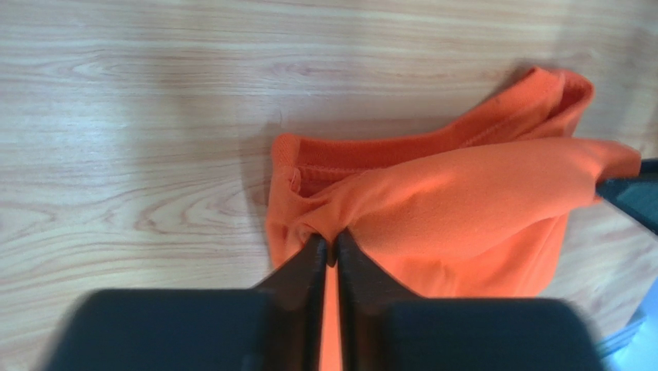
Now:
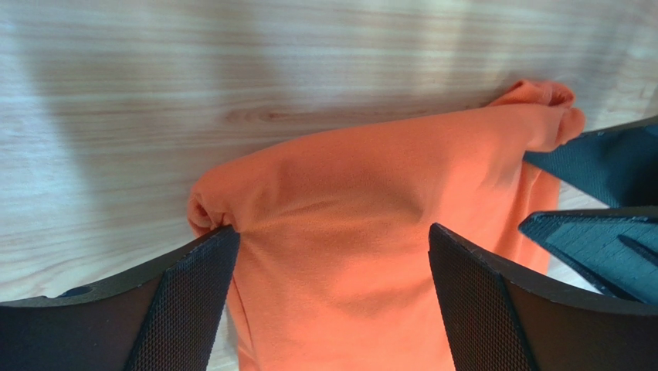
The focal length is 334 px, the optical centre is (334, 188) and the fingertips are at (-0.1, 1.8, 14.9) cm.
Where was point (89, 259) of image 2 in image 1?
[150, 190]
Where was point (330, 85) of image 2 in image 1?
[361, 45]
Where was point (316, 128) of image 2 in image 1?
[346, 84]
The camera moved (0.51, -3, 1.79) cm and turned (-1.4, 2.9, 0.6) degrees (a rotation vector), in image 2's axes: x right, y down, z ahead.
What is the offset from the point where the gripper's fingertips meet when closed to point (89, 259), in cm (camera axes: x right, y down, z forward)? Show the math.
Match in image 1: (150, 190)
Lens distortion: small
With the camera's turn undone = (150, 190) rotated by (1.4, -2.9, -0.6) degrees = (127, 184)
Shift in y = 184 − 259 = -75 px
Pixels from centre = 184 − 188 = -4 px
Depth = (focal length × move down − pixels from centre × move ahead) / shift = (334 × (-3) − (-4) × 1.79) / (-75) = (-1002 − (-7.16)) / (-75) = -994.84 / (-75) = 13.3 cm
Right of the camera = (x − centre x) × depth / focal length = (89 − 334) × 13.3 / 334 = -9.8 cm
Down from the camera = (y − centre y) × depth / focal length = (259 − 188) × 13.3 / 334 = 2.8 cm
From the fingertips = (right, down, depth) − fingertips = (-9.8, 2.8, 13.3) − (-0.1, 1.8, 14.9) = (-9.7, 1.0, -1.6) cm
Is that point where the fingertips would close? no
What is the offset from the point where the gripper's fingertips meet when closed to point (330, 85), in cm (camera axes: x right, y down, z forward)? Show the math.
Match in image 1: (361, 45)
Lens distortion: small
With the camera's turn undone = (361, 45) rotated by (1.4, -2.9, -0.6) degrees = (343, 35)
Shift in y = 35 − 85 = -50 px
Pixels from centre = 35 − 188 = -153 px
Depth = (focal length × move down − pixels from centre × move ahead) / shift = (334 × (-3) − (-153) × 1.79) / (-50) = (-1002 − (-273.87)) / (-50) = -728.13 / (-50) = 14.6 cm
Right of the camera = (x − centre x) × depth / focal length = (330 − 334) × 14.6 / 334 = -0.2 cm
Down from the camera = (y − centre y) × depth / focal length = (85 − 188) × 14.6 / 334 = -4.5 cm
From the fingertips = (right, down, depth) − fingertips = (-0.2, -4.5, 14.6) − (-0.1, 1.8, 14.9) = (-0.1, -6.3, -0.3) cm
Is that point where the fingertips would close? no
